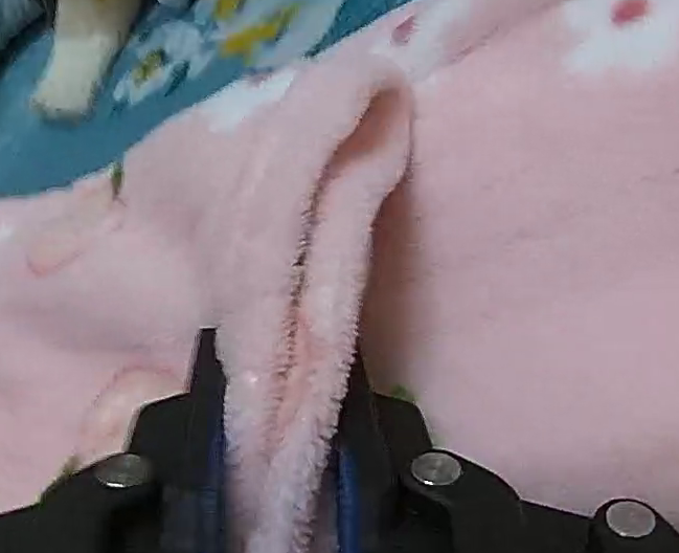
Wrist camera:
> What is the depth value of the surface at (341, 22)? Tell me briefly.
Maybe 207 millimetres.
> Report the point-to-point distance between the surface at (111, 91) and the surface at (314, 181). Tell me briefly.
The distance is about 252 millimetres.
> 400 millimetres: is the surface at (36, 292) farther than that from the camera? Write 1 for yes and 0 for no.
0
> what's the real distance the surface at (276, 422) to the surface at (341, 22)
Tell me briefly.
155 millimetres
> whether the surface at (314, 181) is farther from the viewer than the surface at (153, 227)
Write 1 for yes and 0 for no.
0
